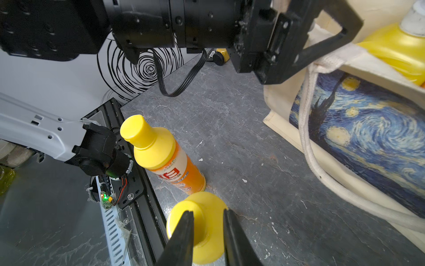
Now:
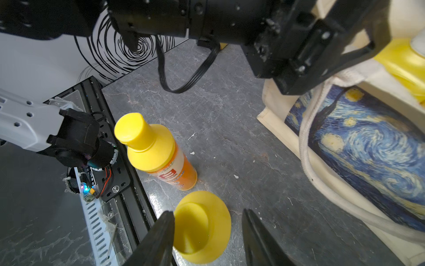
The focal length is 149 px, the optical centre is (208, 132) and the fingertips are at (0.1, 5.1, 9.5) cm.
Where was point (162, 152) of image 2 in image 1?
[163, 150]
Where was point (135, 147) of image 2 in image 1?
[137, 145]
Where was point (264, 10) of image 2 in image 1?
[235, 15]
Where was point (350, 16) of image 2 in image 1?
[302, 5]
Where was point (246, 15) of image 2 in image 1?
[219, 21]
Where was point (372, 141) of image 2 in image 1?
[379, 129]
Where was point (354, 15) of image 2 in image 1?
[305, 3]
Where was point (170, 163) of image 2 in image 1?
[172, 161]
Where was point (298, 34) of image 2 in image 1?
[265, 28]
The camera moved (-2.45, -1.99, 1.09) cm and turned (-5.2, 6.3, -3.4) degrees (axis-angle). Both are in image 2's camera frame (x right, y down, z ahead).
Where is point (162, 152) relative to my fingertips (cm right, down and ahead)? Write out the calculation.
In image 1: (163, 150)
Lens distortion: small
Without the rotation = (163, 150) rotated by (5.2, -6.3, 3.4) degrees = (144, 134)
Parallax in x = 144 - 162 = -18 px
Pixels from centre = 144 - 208 = -64 px
Depth = (focal length · move right - pixels from centre · move ahead) / parallax = (149 · (-2.45) - (-64) · 1.09) / (-18) = (-365.05 - (-69.76)) / (-18) = -295.29 / (-18) = 16.4 cm
Right of the camera = (x - centre x) · depth / focal length = (162 - 208) · 16.4 / 149 = -5.1 cm
Down from the camera = (y - centre y) · depth / focal length = (152 - 132) · 16.4 / 149 = 2.2 cm
Offset = (right, down, depth) - fingertips = (-5.1, 2.2, 16.4) - (0.1, 5.1, 9.5) = (-5.2, -2.9, 6.9) cm
Between the fingers? no
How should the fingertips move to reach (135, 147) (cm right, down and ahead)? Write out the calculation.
In image 1: (137, 145)
Lens distortion: small
Without the rotation = (137, 145) rotated by (5.2, -6.3, 3.4) degrees = (116, 127)
Parallax in y = 127 - 147 = -20 px
Pixels from centre = 127 - 132 = -5 px
Depth = (focal length · move down - pixels from centre · move ahead) / parallax = (149 · (-1.99) - (-5) · 1.09) / (-20) = (-296.51 - (-5.45)) / (-20) = -291.06 / (-20) = 14.6 cm
Right of the camera = (x - centre x) · depth / focal length = (135 - 208) · 14.6 / 149 = -7.2 cm
Down from the camera = (y - centre y) · depth / focal length = (147 - 132) · 14.6 / 149 = 1.5 cm
Offset = (right, down, depth) - fingertips = (-7.2, 1.5, 14.6) - (0.1, 5.1, 9.5) = (-7.3, -3.6, 5.1) cm
Between the fingers? no
